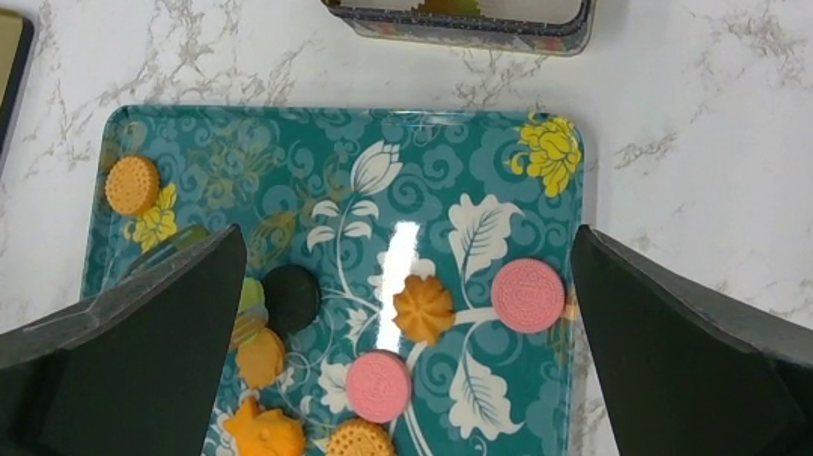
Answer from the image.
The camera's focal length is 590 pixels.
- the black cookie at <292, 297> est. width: 4.0 cm
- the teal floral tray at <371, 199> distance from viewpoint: 40.6 cm
